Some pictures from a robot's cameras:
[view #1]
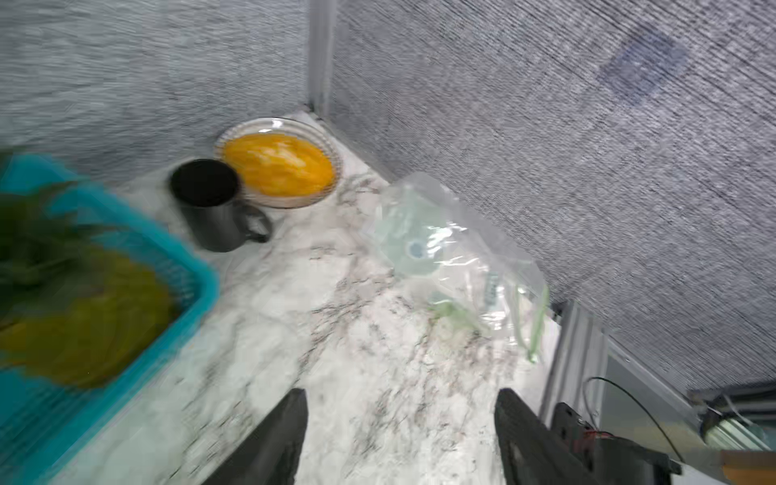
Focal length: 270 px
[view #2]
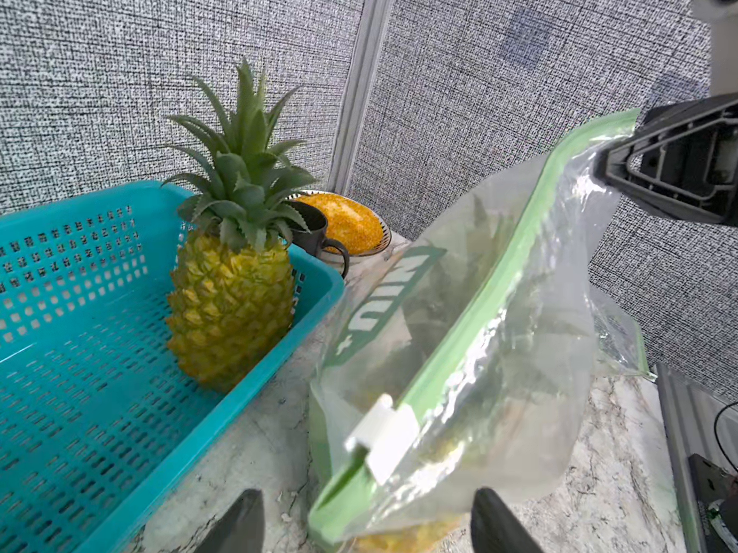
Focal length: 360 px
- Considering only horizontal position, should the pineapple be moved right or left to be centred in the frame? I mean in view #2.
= right
